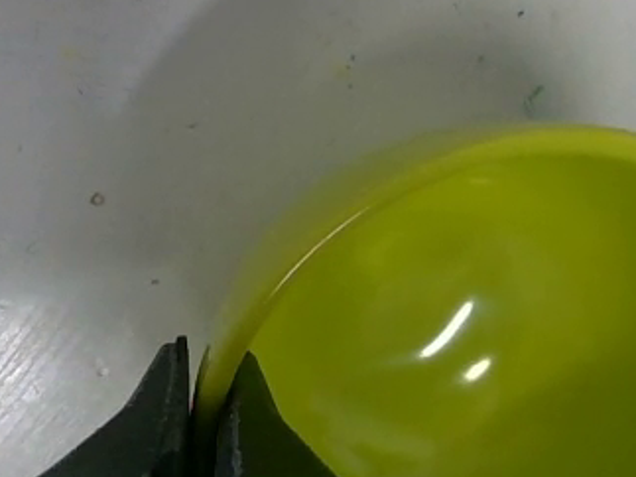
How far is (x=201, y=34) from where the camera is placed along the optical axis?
153 millimetres

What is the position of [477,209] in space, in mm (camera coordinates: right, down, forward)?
(33, -6, 166)

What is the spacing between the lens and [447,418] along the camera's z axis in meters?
0.183

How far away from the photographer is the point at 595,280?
0.168 meters

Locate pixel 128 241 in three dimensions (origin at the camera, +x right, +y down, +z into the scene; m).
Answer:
(-0.040, 0.001, 0.162)

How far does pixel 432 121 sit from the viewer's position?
0.179 metres

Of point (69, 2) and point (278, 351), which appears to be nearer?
point (69, 2)

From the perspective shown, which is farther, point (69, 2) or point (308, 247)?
point (69, 2)

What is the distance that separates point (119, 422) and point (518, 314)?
0.106 metres

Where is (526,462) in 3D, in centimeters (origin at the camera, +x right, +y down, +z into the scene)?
(4.8, 5.1, 17.9)

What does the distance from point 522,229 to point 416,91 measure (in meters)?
0.038

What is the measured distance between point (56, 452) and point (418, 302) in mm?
91

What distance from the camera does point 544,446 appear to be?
0.586 ft

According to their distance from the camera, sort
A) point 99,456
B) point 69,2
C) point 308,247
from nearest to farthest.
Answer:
point 99,456 < point 308,247 < point 69,2

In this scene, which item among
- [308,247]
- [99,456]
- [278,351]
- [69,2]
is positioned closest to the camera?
[99,456]

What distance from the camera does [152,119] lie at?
15.5 centimetres

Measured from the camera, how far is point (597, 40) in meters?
0.188

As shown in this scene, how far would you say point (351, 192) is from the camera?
121mm

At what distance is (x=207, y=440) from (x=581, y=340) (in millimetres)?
108

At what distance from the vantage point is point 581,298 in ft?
0.565

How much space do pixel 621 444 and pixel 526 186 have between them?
0.202 ft

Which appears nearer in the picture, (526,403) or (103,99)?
(103,99)

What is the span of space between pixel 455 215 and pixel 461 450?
0.057m
